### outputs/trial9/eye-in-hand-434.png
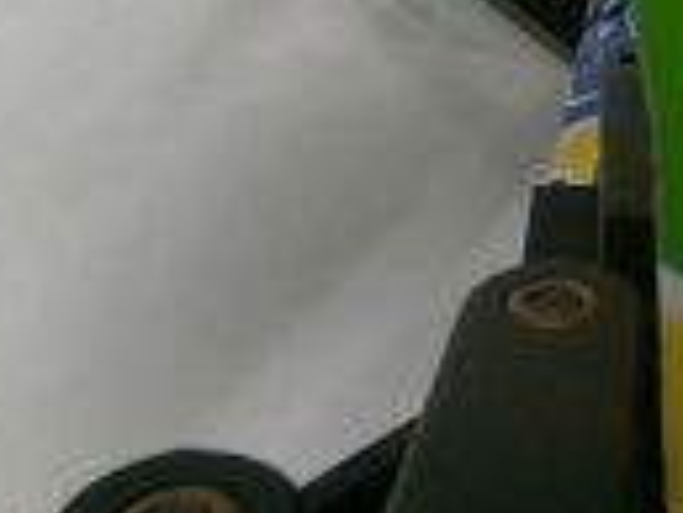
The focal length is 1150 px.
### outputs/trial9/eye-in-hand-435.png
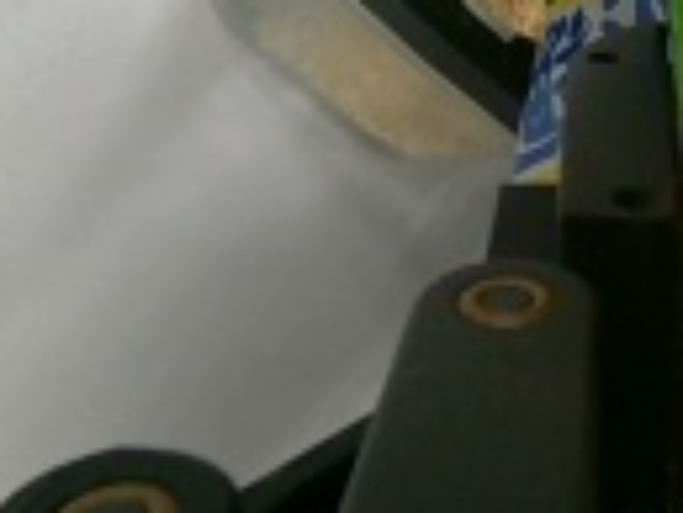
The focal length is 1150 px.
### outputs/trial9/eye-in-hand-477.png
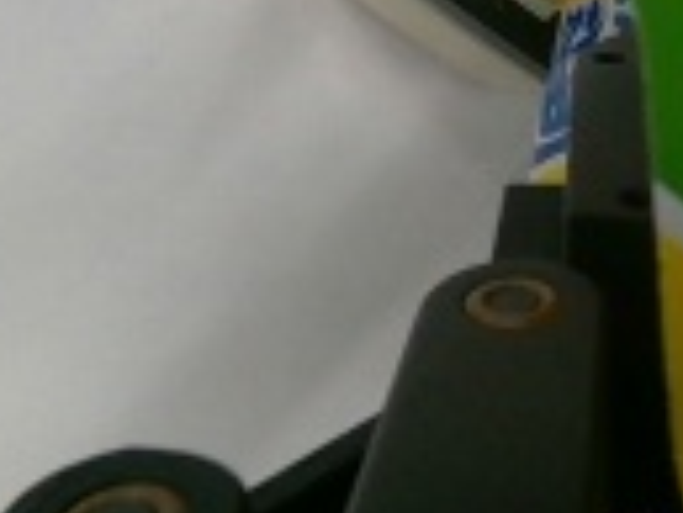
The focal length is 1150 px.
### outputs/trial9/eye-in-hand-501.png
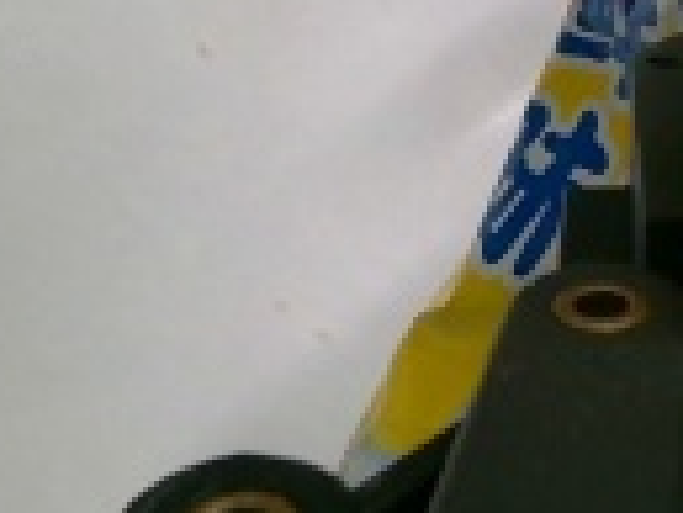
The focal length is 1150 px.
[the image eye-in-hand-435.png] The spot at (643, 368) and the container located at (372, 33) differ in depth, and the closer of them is the spot at (643, 368).
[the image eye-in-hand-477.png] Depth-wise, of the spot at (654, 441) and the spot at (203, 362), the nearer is the spot at (654, 441).
